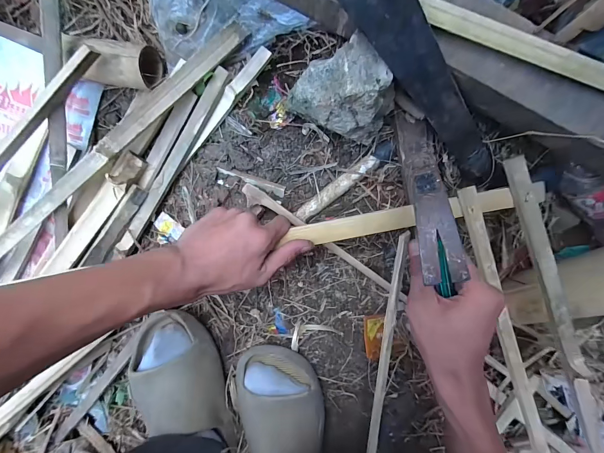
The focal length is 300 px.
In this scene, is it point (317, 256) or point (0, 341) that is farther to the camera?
point (317, 256)

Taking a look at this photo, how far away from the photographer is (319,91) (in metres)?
0.290

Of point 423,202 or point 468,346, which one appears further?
point 468,346

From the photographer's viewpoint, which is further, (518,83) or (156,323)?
(156,323)

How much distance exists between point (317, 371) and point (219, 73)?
0.403 meters

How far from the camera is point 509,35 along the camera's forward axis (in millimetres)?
247

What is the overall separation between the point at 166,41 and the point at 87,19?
101 millimetres

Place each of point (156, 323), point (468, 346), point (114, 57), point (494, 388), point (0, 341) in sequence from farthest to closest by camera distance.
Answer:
1. point (494, 388)
2. point (156, 323)
3. point (114, 57)
4. point (468, 346)
5. point (0, 341)

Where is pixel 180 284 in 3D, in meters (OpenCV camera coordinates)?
(-0.105, 0.050, 0.258)

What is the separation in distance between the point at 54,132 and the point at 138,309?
0.777ft

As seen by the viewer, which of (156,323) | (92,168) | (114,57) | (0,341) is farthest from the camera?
(156,323)

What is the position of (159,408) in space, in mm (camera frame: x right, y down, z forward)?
(-175, 224, 365)

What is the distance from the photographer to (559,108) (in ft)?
0.889

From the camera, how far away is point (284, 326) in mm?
409

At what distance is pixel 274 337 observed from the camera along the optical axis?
1.360ft

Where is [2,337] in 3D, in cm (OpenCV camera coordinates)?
(-16.3, 6.0, 16.2)

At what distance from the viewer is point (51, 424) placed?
1.485ft

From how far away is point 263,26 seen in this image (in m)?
0.327

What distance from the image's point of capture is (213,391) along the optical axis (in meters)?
0.396

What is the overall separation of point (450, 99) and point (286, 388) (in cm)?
38.7

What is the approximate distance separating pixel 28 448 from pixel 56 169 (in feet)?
1.432

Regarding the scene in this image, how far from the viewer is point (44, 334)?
0.585 feet

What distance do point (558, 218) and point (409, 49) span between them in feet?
1.104
